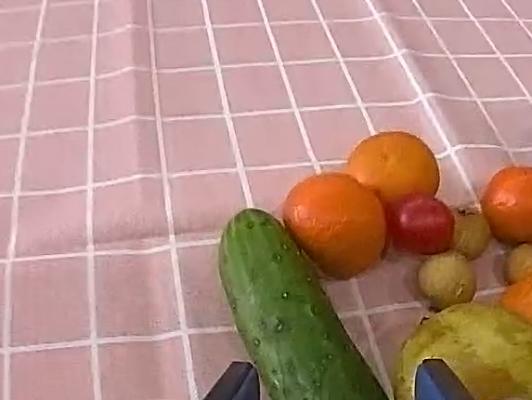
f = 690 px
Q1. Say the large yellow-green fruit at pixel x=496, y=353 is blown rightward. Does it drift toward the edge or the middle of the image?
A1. the edge

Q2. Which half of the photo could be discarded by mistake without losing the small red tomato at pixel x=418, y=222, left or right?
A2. left

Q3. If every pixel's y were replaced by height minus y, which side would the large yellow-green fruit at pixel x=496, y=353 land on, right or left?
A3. right

